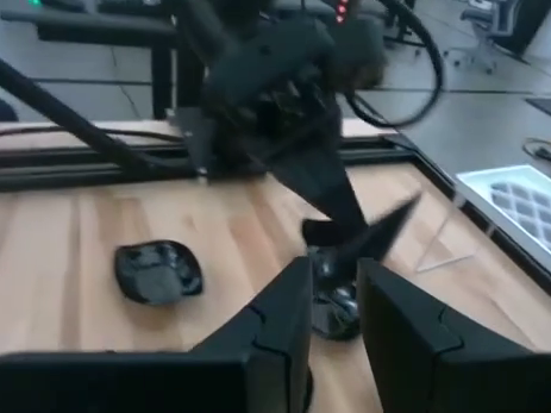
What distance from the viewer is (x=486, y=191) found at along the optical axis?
0.41m

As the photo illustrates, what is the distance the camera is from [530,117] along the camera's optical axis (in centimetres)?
306.5

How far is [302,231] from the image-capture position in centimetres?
48.6

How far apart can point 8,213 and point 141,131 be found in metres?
0.23

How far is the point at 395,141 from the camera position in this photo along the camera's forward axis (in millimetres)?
742

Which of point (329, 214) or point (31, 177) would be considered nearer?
point (329, 214)

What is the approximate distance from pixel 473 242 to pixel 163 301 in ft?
1.46

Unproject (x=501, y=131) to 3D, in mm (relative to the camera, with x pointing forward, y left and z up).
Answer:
(2773, -1693, 562)

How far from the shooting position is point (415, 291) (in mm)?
81

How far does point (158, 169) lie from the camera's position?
55.6 centimetres

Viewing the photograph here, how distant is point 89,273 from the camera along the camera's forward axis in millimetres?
428

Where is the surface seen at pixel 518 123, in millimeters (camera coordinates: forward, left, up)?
(2948, -1940, 666)

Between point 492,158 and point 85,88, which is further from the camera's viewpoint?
point 492,158

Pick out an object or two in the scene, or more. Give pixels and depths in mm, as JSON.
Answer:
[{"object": "small glossy dish", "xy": [332, 311], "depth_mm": 408}]

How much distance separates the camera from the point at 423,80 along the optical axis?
3.37 metres

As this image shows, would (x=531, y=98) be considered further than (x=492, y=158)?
Yes

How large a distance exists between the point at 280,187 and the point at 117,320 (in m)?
0.30

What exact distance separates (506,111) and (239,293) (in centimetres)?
341.7
